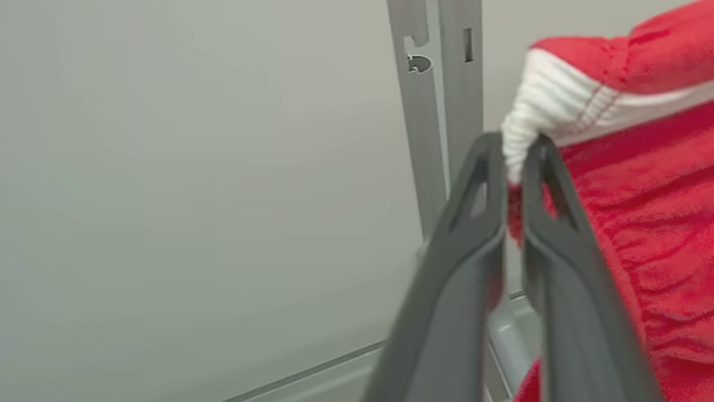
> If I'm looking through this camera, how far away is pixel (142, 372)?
693 mm.
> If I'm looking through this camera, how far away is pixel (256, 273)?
616 mm.
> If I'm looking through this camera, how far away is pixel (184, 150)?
498 mm.
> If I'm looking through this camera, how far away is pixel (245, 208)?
554 mm.
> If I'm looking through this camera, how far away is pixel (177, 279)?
605 mm.
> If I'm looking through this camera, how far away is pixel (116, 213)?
536 mm.
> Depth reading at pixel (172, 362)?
691 mm.
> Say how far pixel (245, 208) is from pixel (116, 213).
104 mm.
